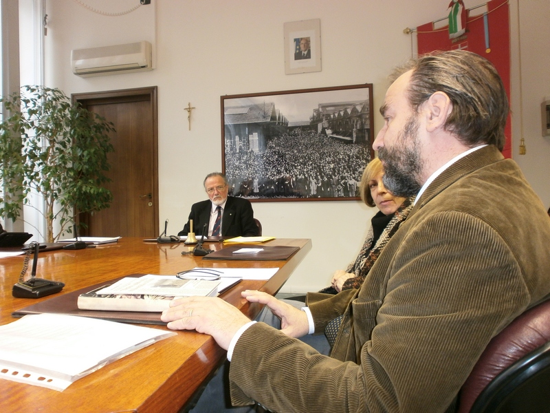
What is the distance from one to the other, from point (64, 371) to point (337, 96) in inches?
150

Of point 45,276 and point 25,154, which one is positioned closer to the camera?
point 45,276

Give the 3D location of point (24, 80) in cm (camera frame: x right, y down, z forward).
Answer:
(-285, -143, 443)

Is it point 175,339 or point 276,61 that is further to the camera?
point 276,61

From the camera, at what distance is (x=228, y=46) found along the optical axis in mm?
4207

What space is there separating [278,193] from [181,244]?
1.99m

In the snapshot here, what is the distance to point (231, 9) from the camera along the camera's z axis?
420cm

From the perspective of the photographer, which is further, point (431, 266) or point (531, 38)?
point (531, 38)

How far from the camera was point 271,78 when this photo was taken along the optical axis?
13.5ft

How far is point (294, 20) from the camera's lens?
404cm

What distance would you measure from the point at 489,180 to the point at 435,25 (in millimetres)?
3637

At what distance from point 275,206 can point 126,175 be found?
1.86 m

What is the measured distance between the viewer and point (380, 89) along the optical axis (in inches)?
152

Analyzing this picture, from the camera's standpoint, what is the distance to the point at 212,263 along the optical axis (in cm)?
145

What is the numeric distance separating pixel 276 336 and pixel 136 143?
4328 millimetres

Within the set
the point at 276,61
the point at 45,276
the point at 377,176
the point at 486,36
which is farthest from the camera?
the point at 276,61

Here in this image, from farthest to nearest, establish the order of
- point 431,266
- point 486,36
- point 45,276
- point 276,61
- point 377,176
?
point 276,61 → point 486,36 → point 377,176 → point 45,276 → point 431,266

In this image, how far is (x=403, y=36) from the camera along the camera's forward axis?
3807 mm

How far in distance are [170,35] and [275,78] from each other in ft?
4.32

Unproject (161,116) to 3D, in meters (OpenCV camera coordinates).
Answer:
(-1.28, -1.01, 4.39)

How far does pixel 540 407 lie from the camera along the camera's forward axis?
1.60 ft

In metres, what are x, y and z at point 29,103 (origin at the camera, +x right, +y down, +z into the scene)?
(-2.57, -1.08, 4.07)

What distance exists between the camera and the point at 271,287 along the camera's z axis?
3.73 ft
